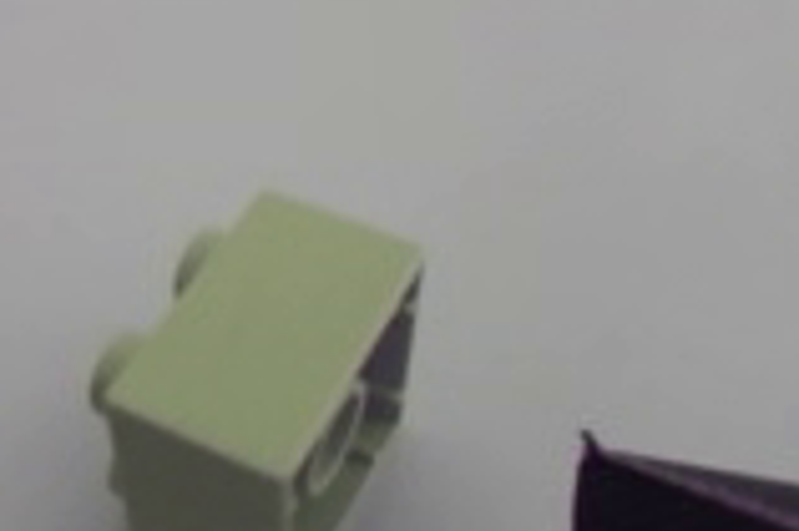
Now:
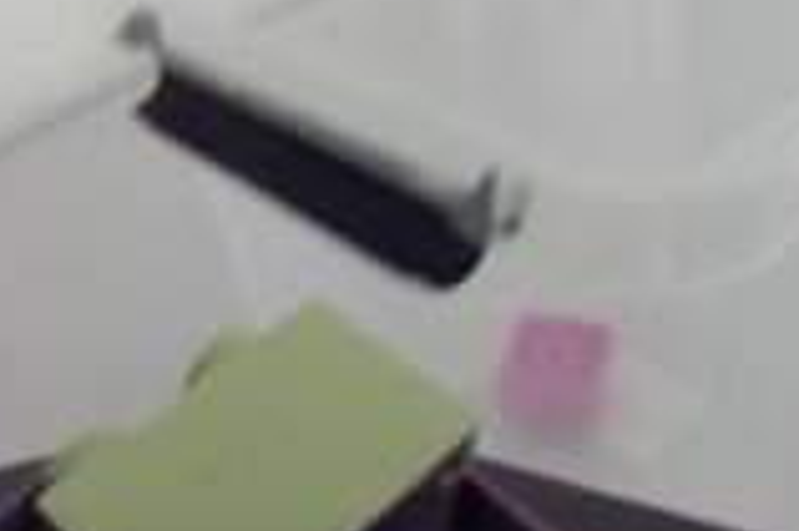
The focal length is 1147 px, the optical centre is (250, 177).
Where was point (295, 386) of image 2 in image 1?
moved
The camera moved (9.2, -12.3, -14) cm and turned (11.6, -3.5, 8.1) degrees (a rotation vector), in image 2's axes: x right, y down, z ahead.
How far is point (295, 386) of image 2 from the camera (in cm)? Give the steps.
Match in image 1: it moved, so can't triangulate
Depth ≈ 9.8 cm
